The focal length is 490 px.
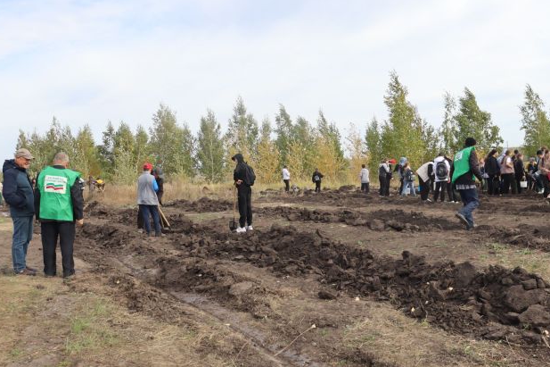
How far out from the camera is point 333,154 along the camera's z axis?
4160 centimetres

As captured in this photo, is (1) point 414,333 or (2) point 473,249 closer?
(1) point 414,333

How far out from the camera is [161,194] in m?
19.6

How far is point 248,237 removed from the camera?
10158 millimetres

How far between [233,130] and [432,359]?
5657cm

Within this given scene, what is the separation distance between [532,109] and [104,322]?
137 feet

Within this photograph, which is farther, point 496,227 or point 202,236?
point 202,236

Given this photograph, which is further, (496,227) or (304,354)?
(496,227)

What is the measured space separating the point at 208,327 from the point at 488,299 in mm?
2908

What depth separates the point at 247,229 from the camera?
11.0m

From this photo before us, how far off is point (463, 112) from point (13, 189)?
36745 millimetres

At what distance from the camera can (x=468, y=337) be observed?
14.5ft

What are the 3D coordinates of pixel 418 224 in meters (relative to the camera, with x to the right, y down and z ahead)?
(3.38, 0.97, 11.63)

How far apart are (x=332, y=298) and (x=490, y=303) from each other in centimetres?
170

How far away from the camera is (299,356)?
428cm

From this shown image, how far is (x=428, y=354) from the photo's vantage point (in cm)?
411

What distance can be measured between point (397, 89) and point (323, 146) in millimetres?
8627

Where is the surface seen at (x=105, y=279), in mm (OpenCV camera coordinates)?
(-2354, 1338, 6798)

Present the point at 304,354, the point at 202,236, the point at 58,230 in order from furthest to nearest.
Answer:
the point at 202,236
the point at 58,230
the point at 304,354

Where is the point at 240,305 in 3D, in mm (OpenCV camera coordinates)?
(-405, 1422, 5719)

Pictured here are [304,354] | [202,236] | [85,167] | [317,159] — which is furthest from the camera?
[317,159]

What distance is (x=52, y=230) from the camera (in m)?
6.86

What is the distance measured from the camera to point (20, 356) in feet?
12.9
